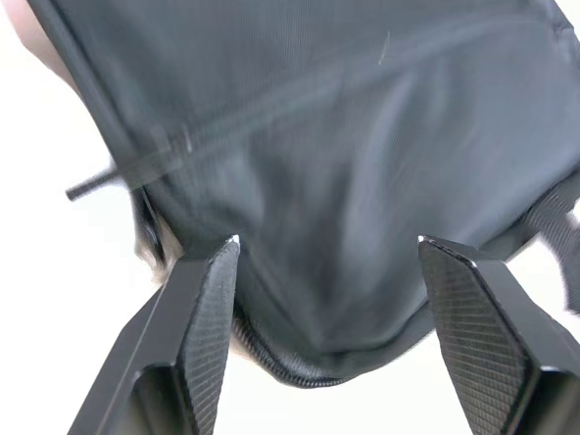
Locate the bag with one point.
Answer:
(370, 152)

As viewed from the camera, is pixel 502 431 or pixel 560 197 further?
pixel 560 197

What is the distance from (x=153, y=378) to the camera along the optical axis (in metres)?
0.06

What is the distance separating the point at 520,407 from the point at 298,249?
3.10 inches

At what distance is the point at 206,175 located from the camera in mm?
125

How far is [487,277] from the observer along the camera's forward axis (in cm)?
7.3

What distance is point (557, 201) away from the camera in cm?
19.6

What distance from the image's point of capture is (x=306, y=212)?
0.436 feet

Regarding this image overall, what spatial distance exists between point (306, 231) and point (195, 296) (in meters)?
0.07

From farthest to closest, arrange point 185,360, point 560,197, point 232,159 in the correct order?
point 560,197 → point 232,159 → point 185,360

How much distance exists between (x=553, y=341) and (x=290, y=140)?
3.89 inches

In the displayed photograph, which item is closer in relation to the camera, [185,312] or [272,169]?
[185,312]

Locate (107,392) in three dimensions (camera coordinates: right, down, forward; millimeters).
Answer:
(-27, 26, 57)

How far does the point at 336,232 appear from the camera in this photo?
13.2cm

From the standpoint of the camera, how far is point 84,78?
13.1 cm

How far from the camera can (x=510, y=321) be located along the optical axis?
64 mm

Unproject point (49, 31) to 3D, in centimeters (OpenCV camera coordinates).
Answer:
(-8.5, -6.5, 13.4)
